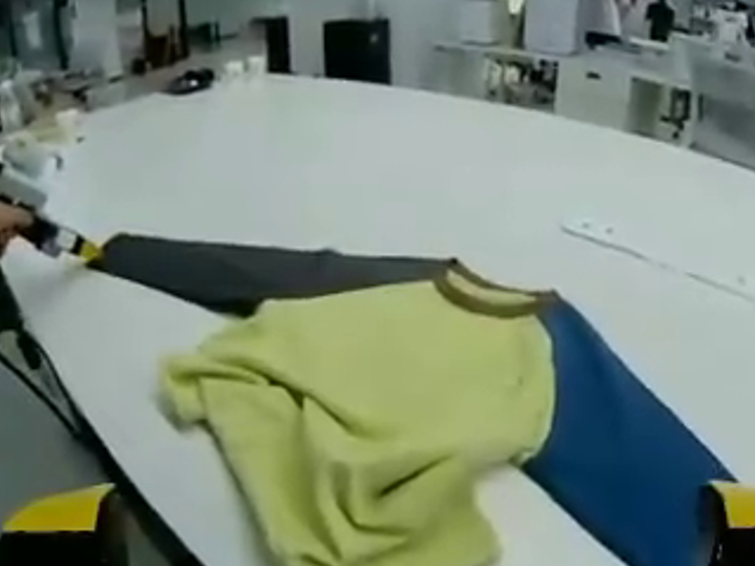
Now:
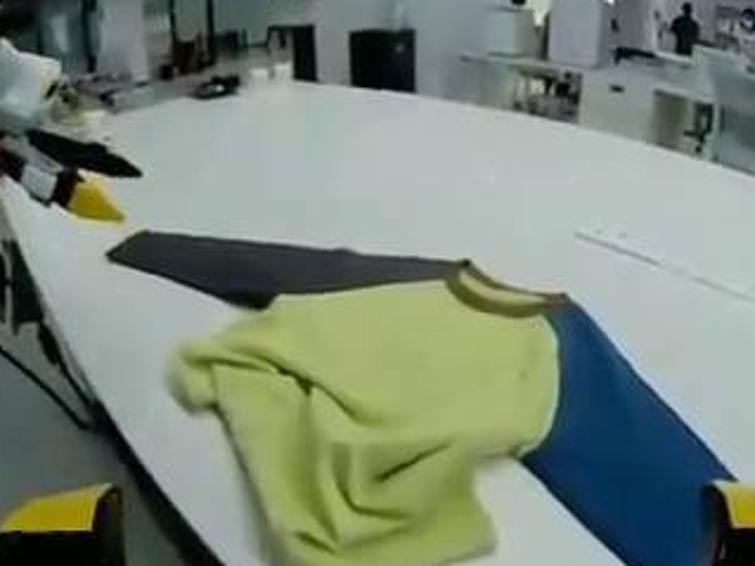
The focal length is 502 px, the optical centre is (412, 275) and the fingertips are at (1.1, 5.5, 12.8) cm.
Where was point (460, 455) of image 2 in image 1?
[459, 467]
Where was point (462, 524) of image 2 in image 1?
[466, 536]
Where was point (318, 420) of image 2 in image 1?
[313, 434]
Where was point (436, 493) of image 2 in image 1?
[438, 507]
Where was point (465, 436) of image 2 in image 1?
[464, 448]
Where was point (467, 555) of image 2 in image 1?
out of view
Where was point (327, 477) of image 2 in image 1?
[327, 496]
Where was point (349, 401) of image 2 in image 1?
[343, 413]
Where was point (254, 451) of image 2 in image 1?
[248, 467]
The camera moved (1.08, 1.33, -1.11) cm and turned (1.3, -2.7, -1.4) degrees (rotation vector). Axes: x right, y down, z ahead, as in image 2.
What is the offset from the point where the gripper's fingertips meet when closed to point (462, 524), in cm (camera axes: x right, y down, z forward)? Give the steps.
Same point in image 1: (466, 536)
Lens distortion: too large to triangulate
Depth ≈ 28.5 cm
Right of the camera ≈ 3.2 cm
Down from the camera ≈ 15.5 cm
Offset = (right, down, depth) - fingertips = (3.2, 15.5, 28.5) - (1.1, 5.5, 12.8) = (2.1, 10.0, 15.7) cm
Would closing now pinch that exact spot? no
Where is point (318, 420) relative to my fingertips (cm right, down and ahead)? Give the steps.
Same point in image 1: (313, 434)
Lens distortion: too large to triangulate
Depth ≈ 33.7 cm
Right of the camera ≈ -6.6 cm
Down from the camera ≈ 10.1 cm
Offset = (right, down, depth) - fingertips = (-6.6, 10.1, 33.7) - (1.1, 5.5, 12.8) = (-7.7, 4.6, 20.9) cm
Would closing now pinch that exact spot? no
